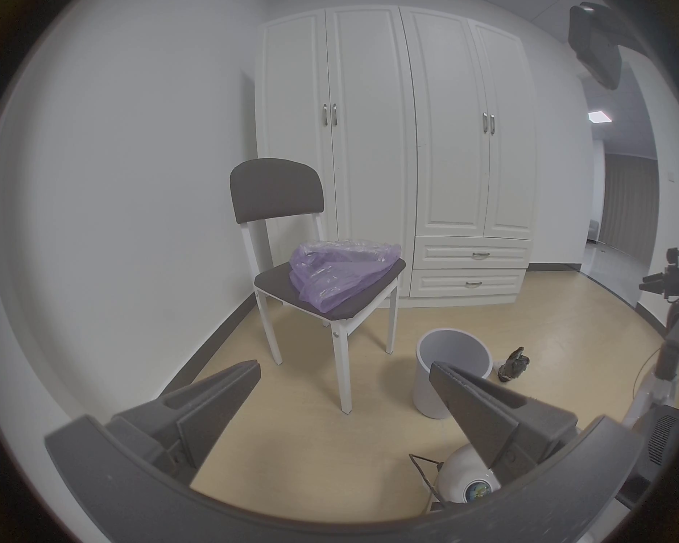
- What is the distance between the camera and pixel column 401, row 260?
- 62.6 centimeters
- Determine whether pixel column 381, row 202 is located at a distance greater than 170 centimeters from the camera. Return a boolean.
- false
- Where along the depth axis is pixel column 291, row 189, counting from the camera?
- 63.5 centimeters
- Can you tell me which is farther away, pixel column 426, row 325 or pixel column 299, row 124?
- pixel column 426, row 325
